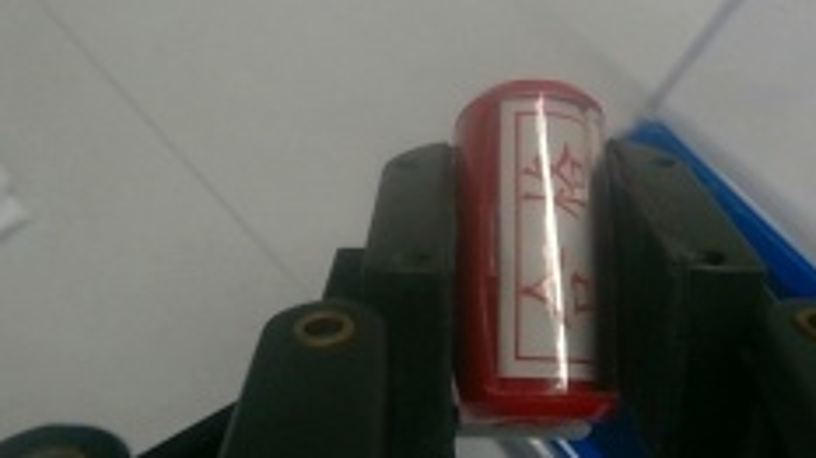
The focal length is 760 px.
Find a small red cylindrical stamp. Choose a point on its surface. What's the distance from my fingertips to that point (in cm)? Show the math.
Where the fingertips would meet: at (521, 207), depth ≈ 11.2 cm
Small red cylindrical stamp: at (530, 319), depth ≈ 9.0 cm
Ahead = object depth - fingertip depth = 9.0 - 11.2 = -2.2 cm
Right of the fingertips ≈ -0.1 cm
Down from the fingertips ≈ 1.2 cm
Distance = sqrt(ahead^2 + right^2 + down^2) = sqrt((-2.2)^2 + (-0.1)^2 + 1.2^2) = 2.5 cm
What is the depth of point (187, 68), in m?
0.23
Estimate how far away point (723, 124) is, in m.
0.23
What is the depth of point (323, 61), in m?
0.23
